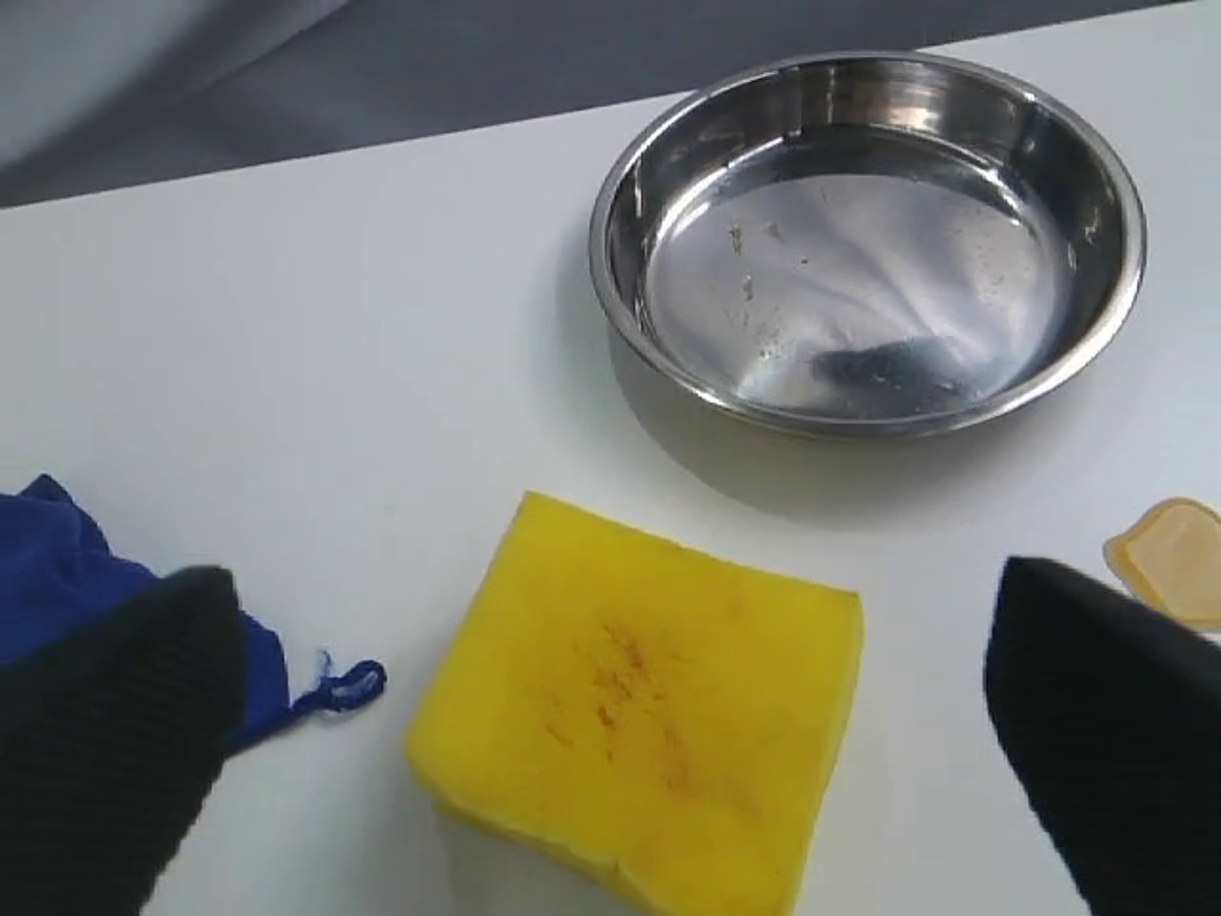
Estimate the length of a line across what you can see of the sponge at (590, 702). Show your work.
True size ≈ 12.2 cm
Edges: (446, 657), (828, 777)
Size in the image = sqrt((828 - 446)^2 + (777 - 657)^2) = 400 px
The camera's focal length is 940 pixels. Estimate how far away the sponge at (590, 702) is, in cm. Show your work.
Distance from the camera = focal length * true size / size in the image = 940 * 12.2 / 400 = 28.7 cm
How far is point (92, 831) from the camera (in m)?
0.090
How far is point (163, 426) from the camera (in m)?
0.466
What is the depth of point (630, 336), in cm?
40.9
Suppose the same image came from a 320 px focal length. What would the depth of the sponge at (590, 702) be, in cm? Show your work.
Distance from the camera = focal length * true size / size in the image = 320 * 12.2 / 400 = 9.8 cm
